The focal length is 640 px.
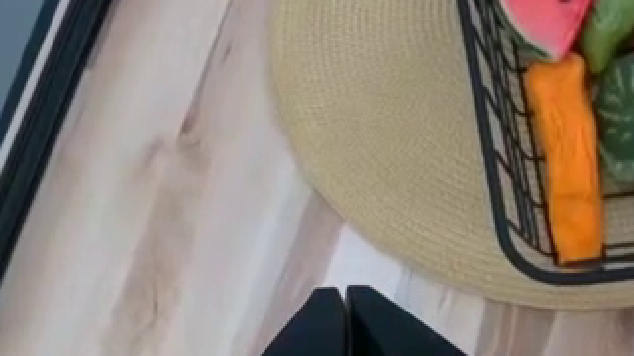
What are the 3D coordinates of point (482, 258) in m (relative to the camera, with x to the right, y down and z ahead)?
(0.096, 0.047, 0.378)

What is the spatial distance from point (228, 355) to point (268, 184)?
0.368 feet

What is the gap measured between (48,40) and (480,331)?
368 millimetres

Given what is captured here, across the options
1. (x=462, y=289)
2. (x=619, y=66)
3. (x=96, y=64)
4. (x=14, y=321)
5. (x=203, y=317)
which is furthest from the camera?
(x=96, y=64)

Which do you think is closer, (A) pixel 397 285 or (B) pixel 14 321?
(A) pixel 397 285

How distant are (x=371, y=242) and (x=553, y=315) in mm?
111

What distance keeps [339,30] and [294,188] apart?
11.1cm

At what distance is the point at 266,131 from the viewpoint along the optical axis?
43.1cm

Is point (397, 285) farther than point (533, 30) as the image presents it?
Yes

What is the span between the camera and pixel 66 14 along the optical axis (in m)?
0.477

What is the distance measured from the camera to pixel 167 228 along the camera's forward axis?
43.0 centimetres

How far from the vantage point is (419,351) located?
79mm

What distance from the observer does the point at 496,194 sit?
262mm

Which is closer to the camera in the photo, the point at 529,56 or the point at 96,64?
the point at 529,56

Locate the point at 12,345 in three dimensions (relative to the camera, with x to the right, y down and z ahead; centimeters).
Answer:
(-21.5, 11.8, 43.6)

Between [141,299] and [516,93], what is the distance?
0.273 metres

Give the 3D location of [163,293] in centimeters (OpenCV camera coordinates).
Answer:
(-10.3, 7.7, 42.0)

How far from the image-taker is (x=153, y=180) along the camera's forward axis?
1.449 feet

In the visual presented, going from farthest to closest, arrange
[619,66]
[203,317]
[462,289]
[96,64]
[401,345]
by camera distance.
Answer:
[96,64] > [203,317] > [462,289] > [619,66] > [401,345]

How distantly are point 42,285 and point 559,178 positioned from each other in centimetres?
34.5

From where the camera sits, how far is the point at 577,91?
1.168ft

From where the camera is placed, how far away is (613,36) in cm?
35.9

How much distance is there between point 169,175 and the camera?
44.0cm
